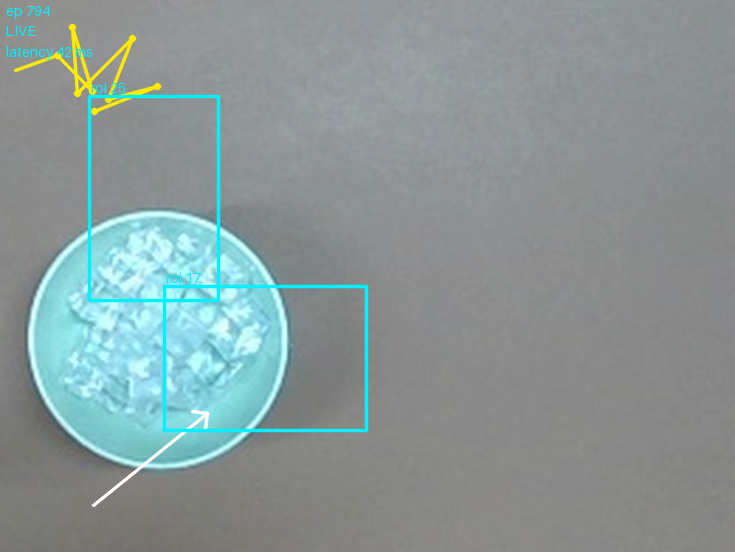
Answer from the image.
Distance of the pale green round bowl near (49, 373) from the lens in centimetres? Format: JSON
{"answer_cm": 56.1}
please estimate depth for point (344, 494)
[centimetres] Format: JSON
{"answer_cm": 62.0}
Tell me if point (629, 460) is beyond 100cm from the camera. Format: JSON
{"answer": false}
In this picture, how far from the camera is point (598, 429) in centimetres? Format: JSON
{"answer_cm": 63.4}
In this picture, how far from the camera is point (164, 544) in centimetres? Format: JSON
{"answer_cm": 61.1}
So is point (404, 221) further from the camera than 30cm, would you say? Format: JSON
{"answer": true}
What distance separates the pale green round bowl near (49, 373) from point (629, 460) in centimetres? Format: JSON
{"answer_cm": 33.2}
